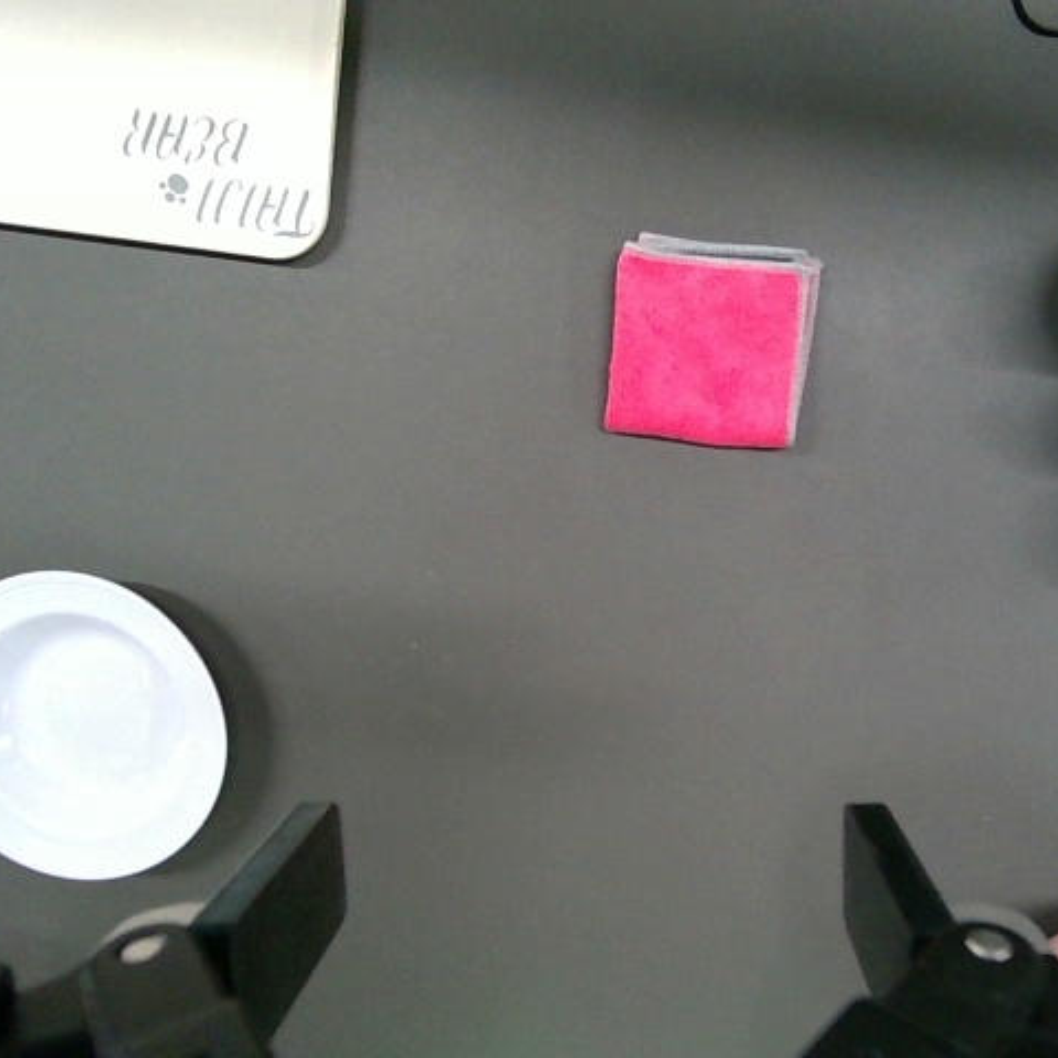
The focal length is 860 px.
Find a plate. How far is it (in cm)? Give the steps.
Position in the image: (76, 743)
Edge pixels: (73, 574), (73, 878)
Size in pixels = 878 - 574 = 304 px
Actual size ~ 21.8 cm
Distance from the camera = focal length * actual size / size in pixels = 860 * 21.8 / 304 = 61.7 cm
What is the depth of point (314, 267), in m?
0.556
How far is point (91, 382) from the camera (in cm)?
57.9
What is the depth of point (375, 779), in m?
0.601
